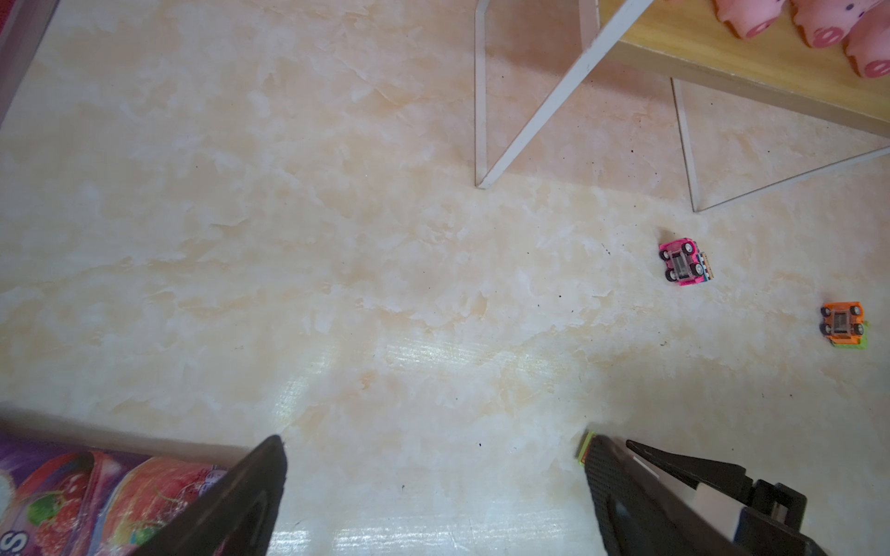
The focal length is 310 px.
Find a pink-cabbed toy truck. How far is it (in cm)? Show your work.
Location: (687, 271)
Endpoints: (678, 239), (691, 284)
Span in pixels = √((691 - 678)² + (284 - 239)²) = 47 px
Physical span ≈ 4.7 cm
Distance = focal length × physical span / span in pixels = 310 × 4.7 / 47 = 31.0 cm
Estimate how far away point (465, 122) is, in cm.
32.1
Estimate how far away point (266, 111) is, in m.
0.271
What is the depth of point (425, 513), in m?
0.240
